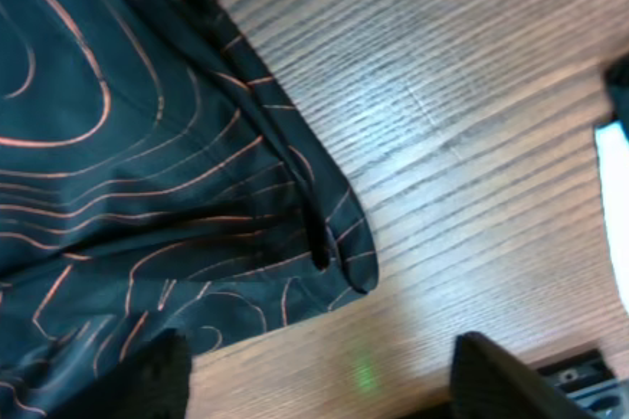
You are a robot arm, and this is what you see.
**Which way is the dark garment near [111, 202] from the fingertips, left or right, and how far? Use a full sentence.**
For the fingers to line up with the dark garment near [111, 202], the hand should shift 7.2 cm left.

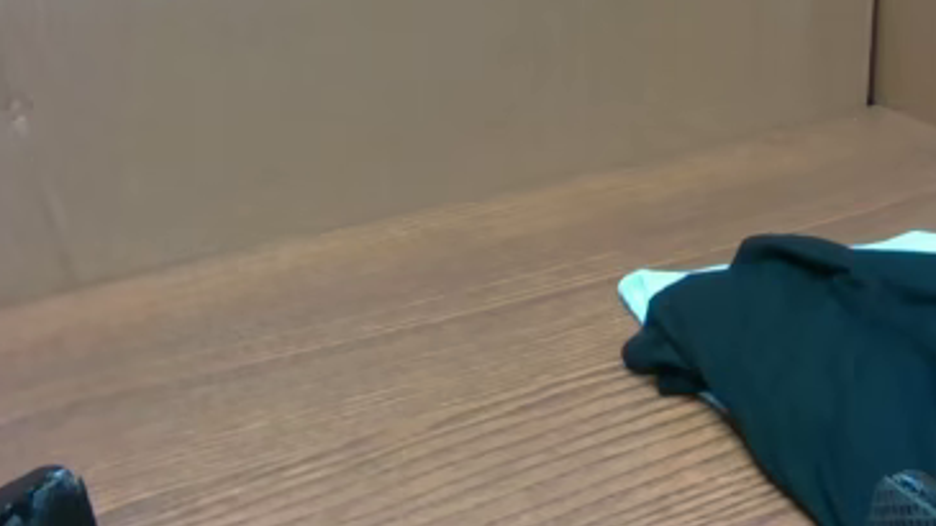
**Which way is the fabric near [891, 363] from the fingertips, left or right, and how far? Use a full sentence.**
For the fingers to line up with the fabric near [891, 363], the hand should shift 16.8 cm right.

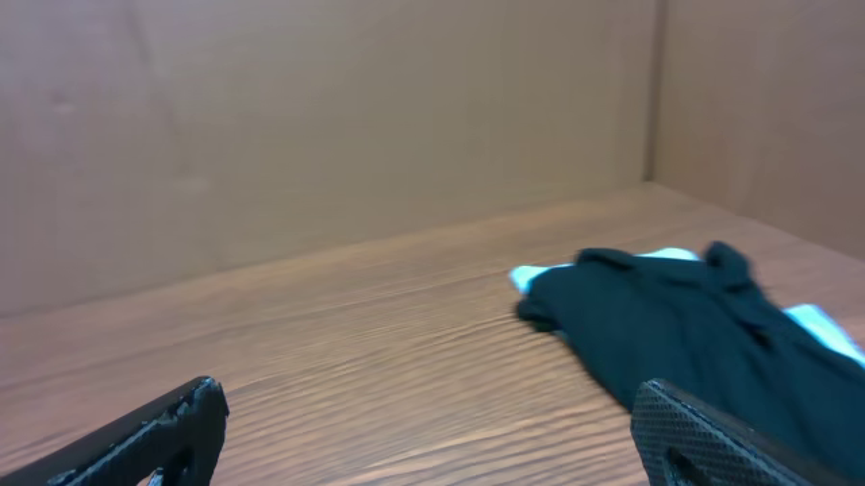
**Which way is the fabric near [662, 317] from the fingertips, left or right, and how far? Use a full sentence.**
For the fingers to line up with the fabric near [662, 317], the hand should shift 17.8 cm right.

